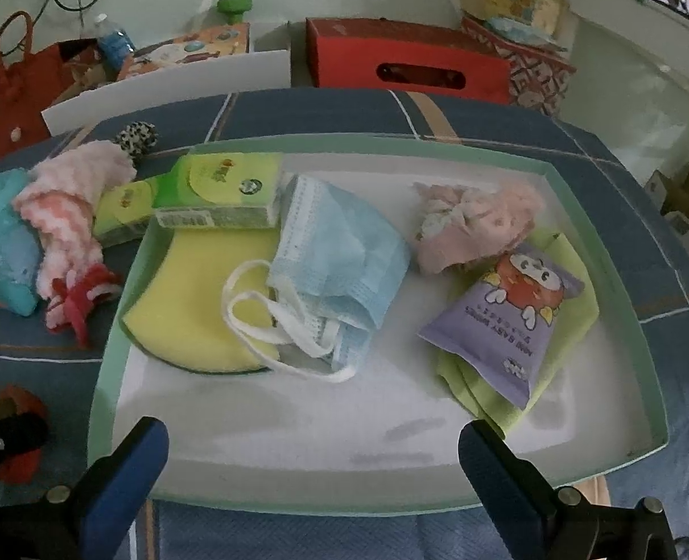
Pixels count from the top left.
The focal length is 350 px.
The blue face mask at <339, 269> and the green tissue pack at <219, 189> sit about 2.8 in from each other.
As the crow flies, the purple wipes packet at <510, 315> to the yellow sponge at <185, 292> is 6.3 in.
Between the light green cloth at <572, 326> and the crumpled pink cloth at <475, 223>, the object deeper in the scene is the light green cloth.
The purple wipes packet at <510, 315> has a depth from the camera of 6.4 in.
